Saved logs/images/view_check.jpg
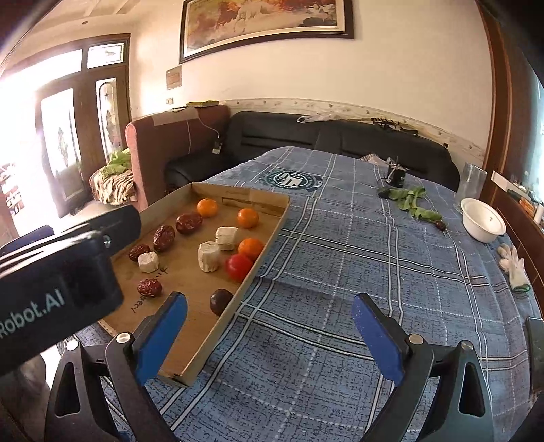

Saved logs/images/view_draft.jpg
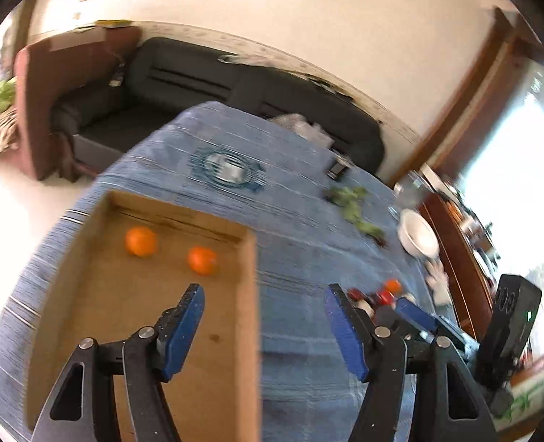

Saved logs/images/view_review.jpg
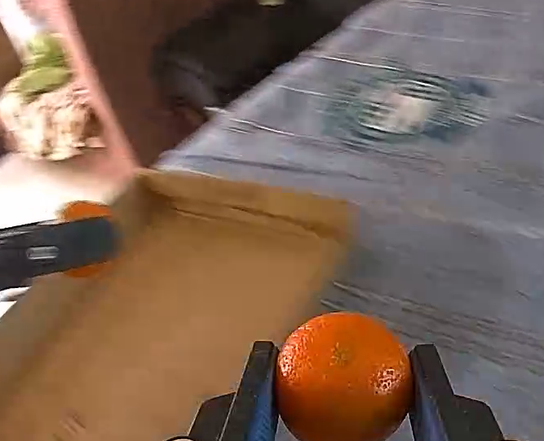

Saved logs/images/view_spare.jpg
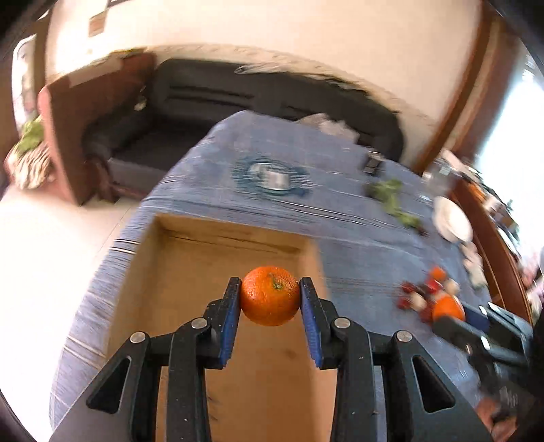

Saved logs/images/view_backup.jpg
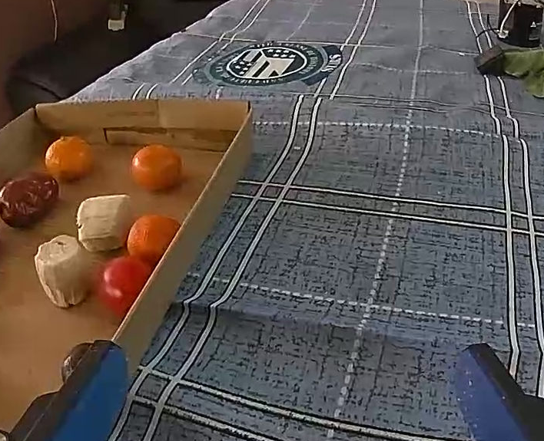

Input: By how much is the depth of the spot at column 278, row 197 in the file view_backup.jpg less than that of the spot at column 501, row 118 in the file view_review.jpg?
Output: 9.2 cm
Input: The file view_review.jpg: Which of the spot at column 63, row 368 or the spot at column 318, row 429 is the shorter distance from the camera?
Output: the spot at column 318, row 429
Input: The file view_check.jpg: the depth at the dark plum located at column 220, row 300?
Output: approx. 18.5 cm
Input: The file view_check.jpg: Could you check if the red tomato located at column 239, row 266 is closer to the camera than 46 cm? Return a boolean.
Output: true
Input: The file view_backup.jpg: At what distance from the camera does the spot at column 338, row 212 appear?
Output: approx. 28.2 cm
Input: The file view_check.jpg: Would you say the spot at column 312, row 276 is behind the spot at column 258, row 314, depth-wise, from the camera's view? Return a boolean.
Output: true
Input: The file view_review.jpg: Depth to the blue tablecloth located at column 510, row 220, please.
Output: approx. 30.2 cm
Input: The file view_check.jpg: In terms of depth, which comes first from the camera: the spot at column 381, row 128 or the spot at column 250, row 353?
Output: the spot at column 250, row 353
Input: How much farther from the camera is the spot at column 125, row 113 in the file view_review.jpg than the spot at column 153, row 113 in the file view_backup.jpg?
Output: 123.7 cm
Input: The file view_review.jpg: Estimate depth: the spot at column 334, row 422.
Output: approx. 10.2 cm
